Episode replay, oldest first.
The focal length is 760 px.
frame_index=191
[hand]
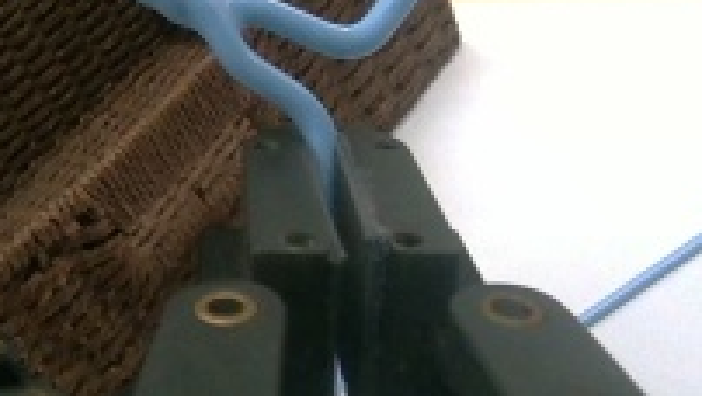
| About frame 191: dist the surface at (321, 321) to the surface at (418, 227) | 1.5 cm |
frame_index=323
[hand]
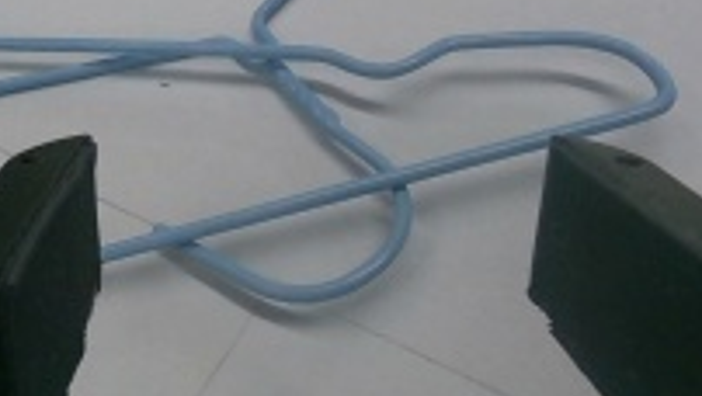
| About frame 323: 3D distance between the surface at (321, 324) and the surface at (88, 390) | 5.7 cm |
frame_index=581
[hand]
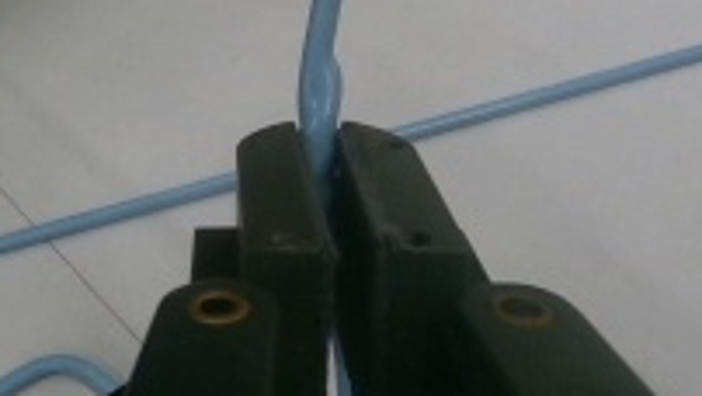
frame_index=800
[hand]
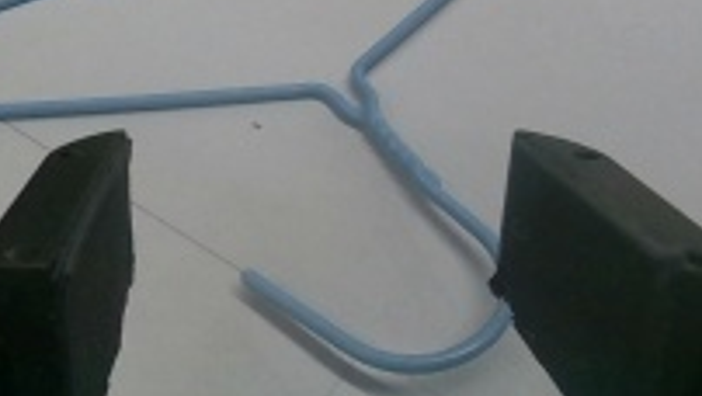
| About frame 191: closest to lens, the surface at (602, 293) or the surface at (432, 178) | The surface at (602, 293) |
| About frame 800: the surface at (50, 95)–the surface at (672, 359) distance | 21.1 cm |
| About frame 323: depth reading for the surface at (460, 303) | 18.0 cm |
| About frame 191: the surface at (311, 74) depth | 35.0 cm |
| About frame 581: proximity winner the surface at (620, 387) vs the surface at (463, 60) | The surface at (620, 387) |
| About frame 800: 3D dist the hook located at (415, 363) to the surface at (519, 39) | 11.9 cm |
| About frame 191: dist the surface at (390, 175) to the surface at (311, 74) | 26.1 cm |
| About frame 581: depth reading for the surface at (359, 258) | 8.4 cm |
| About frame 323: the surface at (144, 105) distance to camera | 22.3 cm |
